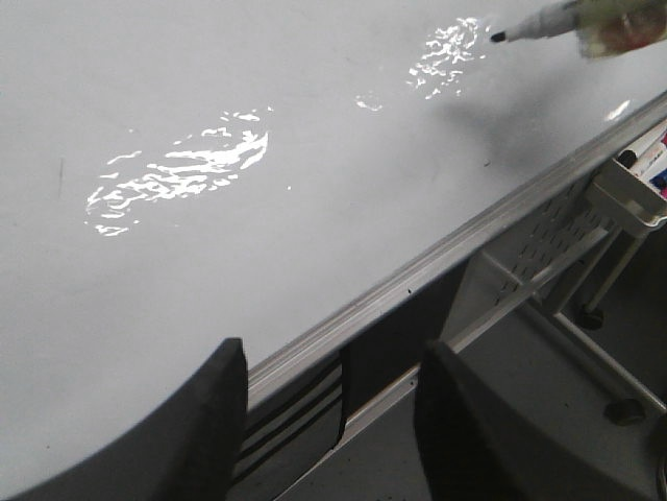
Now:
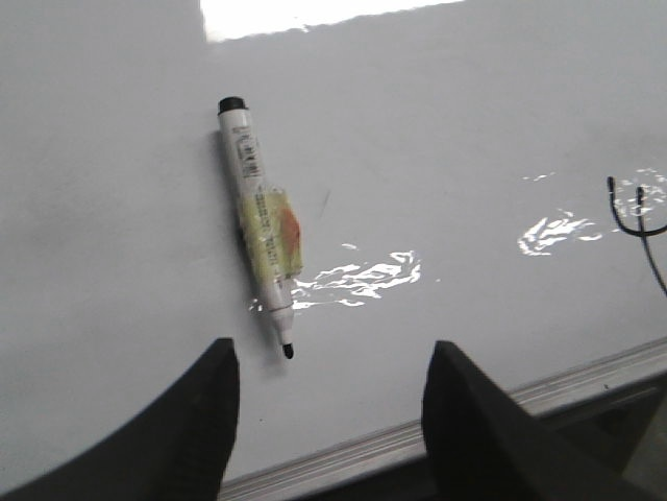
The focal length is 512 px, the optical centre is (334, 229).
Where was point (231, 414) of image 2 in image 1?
on the gripper
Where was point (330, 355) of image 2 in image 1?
[113, 348]
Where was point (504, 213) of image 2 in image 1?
[289, 140]
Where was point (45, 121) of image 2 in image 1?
out of view
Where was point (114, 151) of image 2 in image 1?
out of view
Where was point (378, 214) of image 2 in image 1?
[134, 173]
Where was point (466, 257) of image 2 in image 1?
[253, 199]
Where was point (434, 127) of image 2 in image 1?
[183, 49]
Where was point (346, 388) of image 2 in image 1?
[141, 376]
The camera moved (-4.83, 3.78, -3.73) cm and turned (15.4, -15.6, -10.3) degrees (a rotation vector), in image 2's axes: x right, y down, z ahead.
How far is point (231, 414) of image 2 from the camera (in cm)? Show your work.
In image 1: it moves with the camera, so can't triangulate
Depth: about 10.2 cm
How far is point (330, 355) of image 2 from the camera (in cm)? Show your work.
In image 1: (113, 348)
Lens distortion: small
With the camera's turn undone = (113, 348) rotated by (-15.4, 15.6, 10.3) degrees = (222, 458)
Shift in x = 222 - 330 = -108 px
Pixels from centre = 222 - 334 = -112 px
Depth = (focal length * move right - pixels from centre * move ahead) / shift = (512 * (-4.83) - (-112) * (-3.73)) / (-108) = (-2472.96 - 417.76) / (-108) = -2890.72 / (-108) = 26.8 cm
